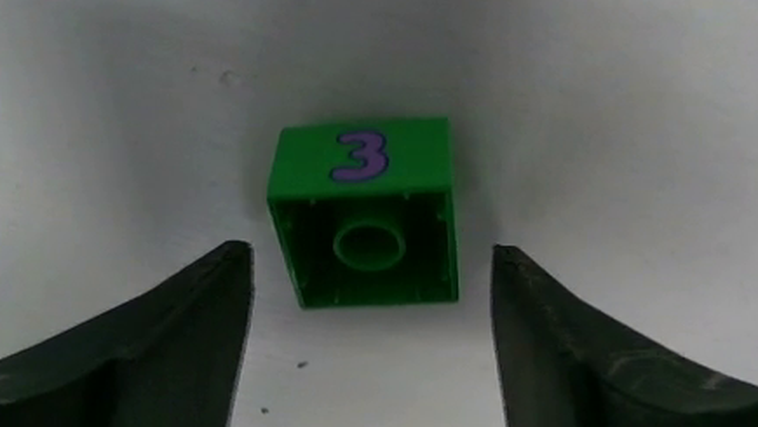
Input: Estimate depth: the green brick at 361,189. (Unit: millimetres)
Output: Its depth is about 115 mm.
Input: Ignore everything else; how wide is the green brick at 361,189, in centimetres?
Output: 3.1 cm
